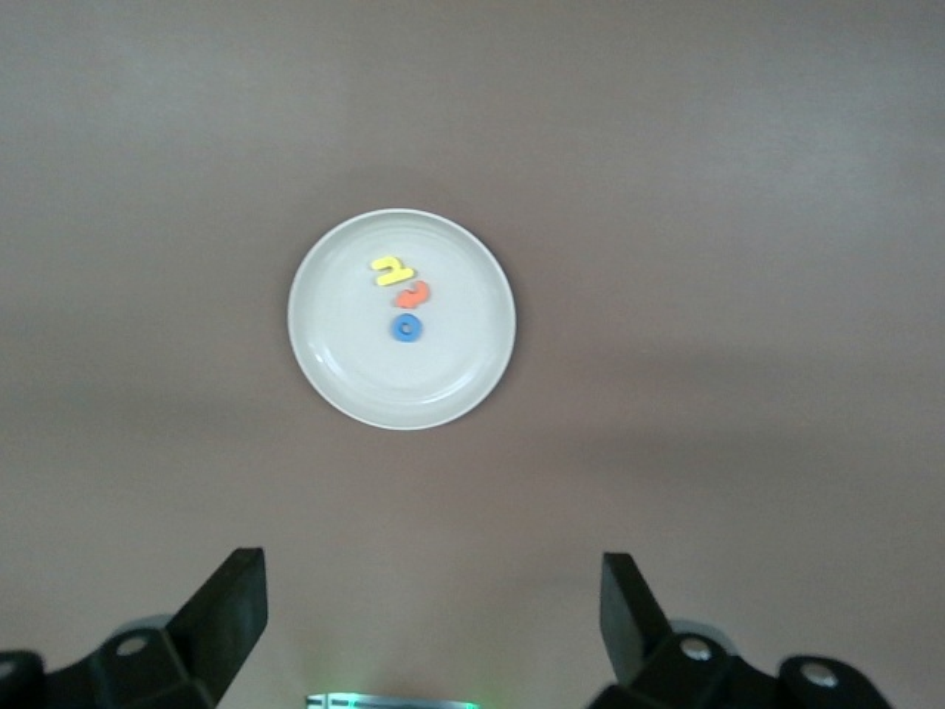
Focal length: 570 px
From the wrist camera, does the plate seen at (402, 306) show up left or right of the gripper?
Left, no doubt.
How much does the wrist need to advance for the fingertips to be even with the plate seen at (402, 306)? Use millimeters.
362 millimeters in the pointing direction.
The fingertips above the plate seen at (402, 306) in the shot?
No.
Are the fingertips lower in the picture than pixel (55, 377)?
Yes.
